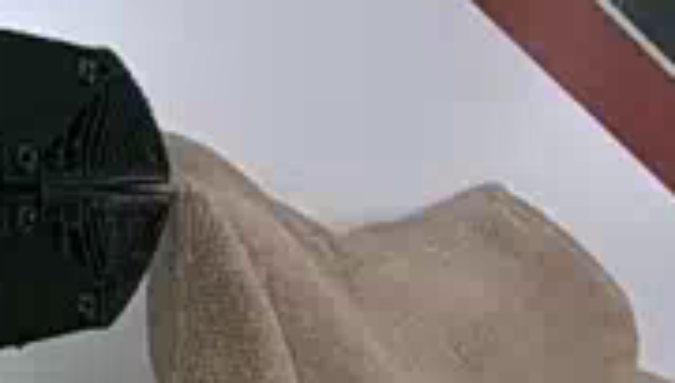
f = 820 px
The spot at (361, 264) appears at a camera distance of 366 millimetres.
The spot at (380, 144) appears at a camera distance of 430 millimetres.
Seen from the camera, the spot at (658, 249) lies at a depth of 528 millimetres.
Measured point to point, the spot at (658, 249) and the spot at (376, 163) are 230 millimetres apart.
